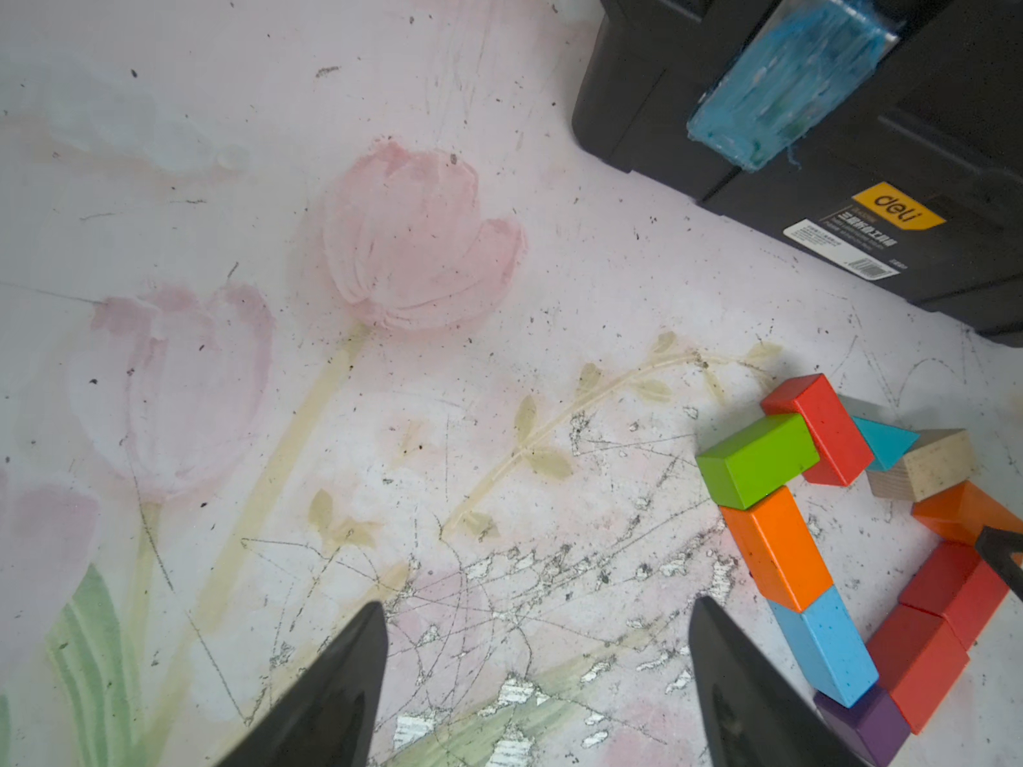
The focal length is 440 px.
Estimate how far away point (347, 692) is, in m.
0.077
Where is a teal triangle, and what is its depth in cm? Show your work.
Location: (891, 440)
Opposite edges: (875, 470), (887, 424)
Size in the image = sqrt((887 - 875)**2 + (470 - 424)**2) = 48 px
Physical size ~ 2.8 cm
Depth = focal length * physical size / size in the image = 440 * 2.8 / 48 = 25.7 cm
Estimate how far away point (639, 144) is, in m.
0.256
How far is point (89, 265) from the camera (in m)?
0.211
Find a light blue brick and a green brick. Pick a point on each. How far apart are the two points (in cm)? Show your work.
Light blue brick: at (822, 634), depth ~ 24.5 cm
Green brick: at (753, 462), depth ~ 24.8 cm
Offset in the image plane ~ 9.8 cm
Depth offset = 24.8 - 24.5 = 0.3 cm
Distance = sqrt(offset in the image plane**2 + depth offset**2) = sqrt(9.8**2 + 0.3**2) = 9.8 cm
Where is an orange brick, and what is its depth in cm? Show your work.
Location: (770, 531)
Opposite edges: (756, 504), (806, 607)
Size in the image = sqrt((806 - 756)**2 + (607 - 504)**2) = 114 px
Physical size ~ 6.1 cm
Depth = focal length * physical size / size in the image = 440 * 6.1 / 114 = 23.5 cm
